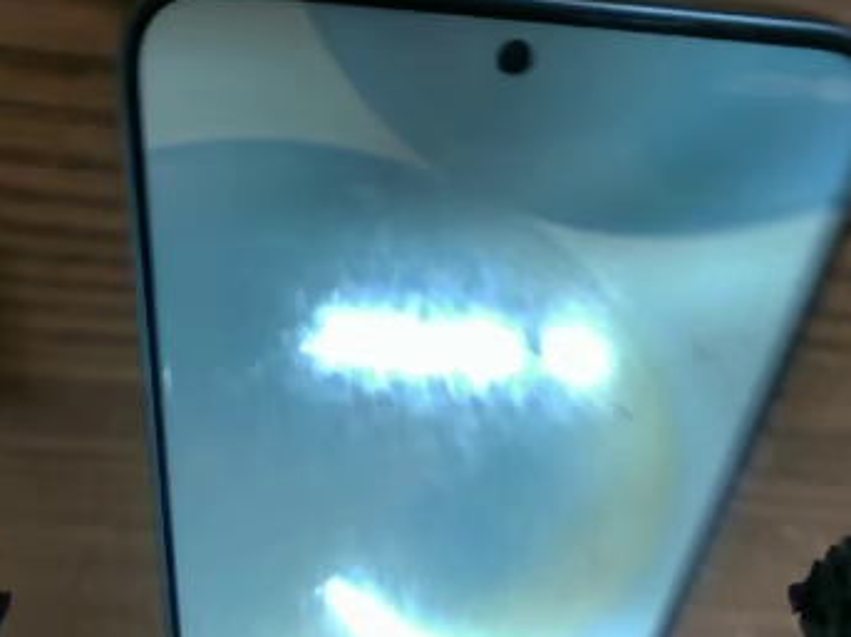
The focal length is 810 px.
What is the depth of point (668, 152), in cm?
9.3
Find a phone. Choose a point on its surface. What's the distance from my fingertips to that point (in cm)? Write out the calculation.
Where the fingertips would meet: pixel (367, 584), depth ≈ 9.5 cm
Phone: pixel (492, 194), depth ≈ 9.6 cm
Forward = object depth − fingertip depth = 9.6 − 9.5 = 0.1 cm
Right of the fingertips ≈ 1.5 cm
Down from the fingertips ≈ -4.6 cm
Straight-line distance = √(forward² + right² + down²) = √(0.1² + 1.5² + (-4.6)²) = 4.8 cm
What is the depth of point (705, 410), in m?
0.112
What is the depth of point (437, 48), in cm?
8.8
